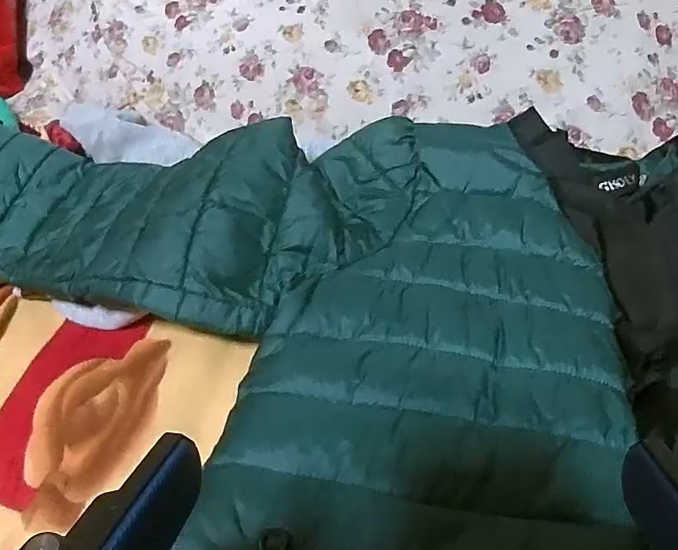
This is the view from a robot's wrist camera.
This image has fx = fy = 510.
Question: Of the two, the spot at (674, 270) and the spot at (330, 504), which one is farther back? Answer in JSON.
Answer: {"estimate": "spot at (674, 270)"}

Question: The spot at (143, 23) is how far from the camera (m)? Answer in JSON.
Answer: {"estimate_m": 0.510}

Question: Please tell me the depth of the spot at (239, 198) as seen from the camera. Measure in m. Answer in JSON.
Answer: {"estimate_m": 0.315}

